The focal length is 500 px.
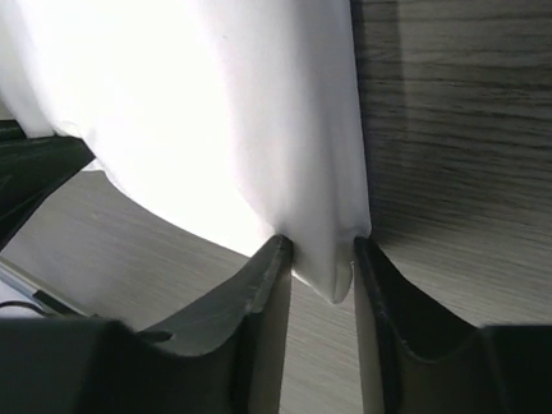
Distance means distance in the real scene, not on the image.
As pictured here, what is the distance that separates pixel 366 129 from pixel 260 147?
0.098 feet

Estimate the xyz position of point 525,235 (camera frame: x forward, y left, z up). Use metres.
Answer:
(0.113, -0.059, -0.007)

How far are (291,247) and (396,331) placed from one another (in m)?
0.074

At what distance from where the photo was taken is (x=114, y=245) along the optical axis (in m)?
0.324

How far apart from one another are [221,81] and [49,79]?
8.8cm

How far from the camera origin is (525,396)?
0.031 metres

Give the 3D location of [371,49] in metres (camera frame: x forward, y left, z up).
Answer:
(0.108, -0.021, 0.035)

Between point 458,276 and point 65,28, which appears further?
point 65,28

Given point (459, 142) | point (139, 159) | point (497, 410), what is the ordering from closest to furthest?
point (497, 410) → point (459, 142) → point (139, 159)

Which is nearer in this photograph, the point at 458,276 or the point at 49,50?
the point at 458,276

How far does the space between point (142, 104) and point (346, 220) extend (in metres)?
0.077

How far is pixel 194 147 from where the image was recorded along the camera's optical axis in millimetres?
160

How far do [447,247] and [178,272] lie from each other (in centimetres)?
18.0

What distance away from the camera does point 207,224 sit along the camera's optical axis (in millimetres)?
179

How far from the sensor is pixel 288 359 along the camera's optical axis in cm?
26.3

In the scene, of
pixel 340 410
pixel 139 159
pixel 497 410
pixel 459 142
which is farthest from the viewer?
pixel 340 410

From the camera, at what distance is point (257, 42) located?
11.6 centimetres

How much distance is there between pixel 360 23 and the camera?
105 mm

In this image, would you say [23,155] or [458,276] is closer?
[458,276]

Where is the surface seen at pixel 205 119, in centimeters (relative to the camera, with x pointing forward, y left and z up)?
(14.8, 2.0, 2.6)

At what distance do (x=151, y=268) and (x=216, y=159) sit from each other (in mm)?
171

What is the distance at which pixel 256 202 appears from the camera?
152mm

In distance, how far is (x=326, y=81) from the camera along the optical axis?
0.113 m
